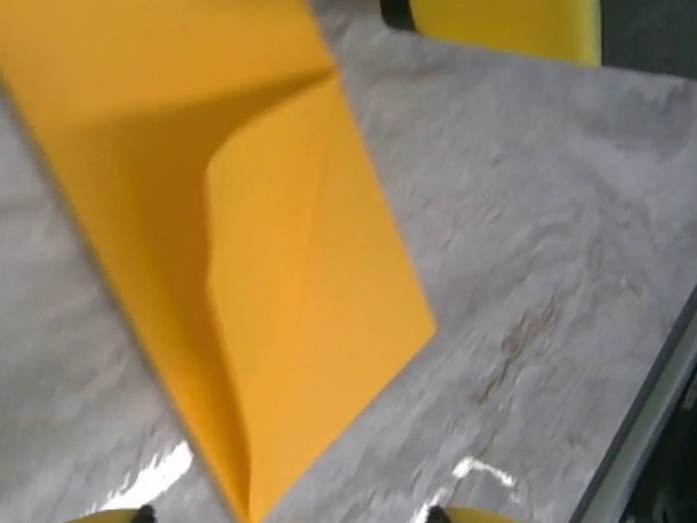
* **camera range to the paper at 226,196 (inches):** 6.4
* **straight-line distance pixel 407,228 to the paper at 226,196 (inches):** 2.8
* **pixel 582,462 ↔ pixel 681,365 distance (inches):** 5.1
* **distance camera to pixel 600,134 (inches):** 12.9
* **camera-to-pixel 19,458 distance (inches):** 4.7
